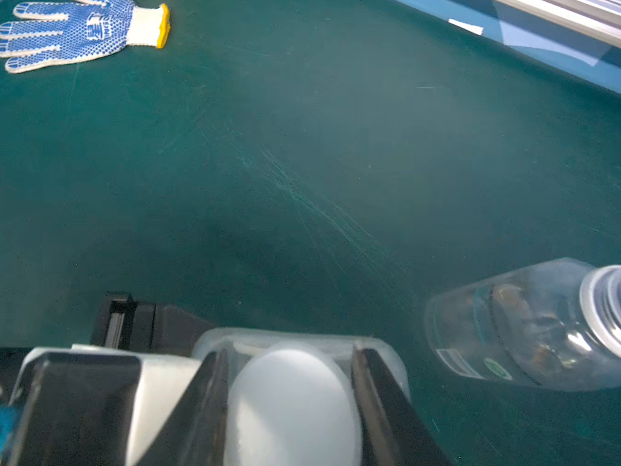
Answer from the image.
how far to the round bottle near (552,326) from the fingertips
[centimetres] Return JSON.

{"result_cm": 15.8}

